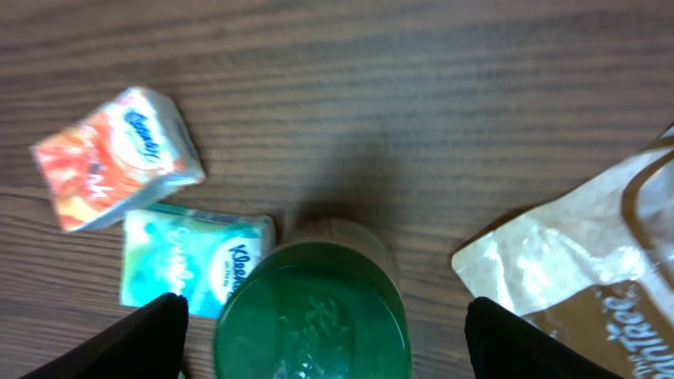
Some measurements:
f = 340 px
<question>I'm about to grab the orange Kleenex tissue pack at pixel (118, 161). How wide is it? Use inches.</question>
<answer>I'd estimate 2.1in.</answer>
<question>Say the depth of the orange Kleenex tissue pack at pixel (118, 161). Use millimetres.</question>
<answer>About 169mm from the camera.</answer>
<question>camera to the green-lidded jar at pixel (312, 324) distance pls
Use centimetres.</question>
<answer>Estimated at 10.9cm.</answer>
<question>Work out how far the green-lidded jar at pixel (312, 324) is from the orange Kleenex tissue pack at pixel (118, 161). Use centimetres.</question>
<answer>approx 13.0cm</answer>
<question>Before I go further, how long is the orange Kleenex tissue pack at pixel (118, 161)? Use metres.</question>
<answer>It measures roughly 0.077m.</answer>
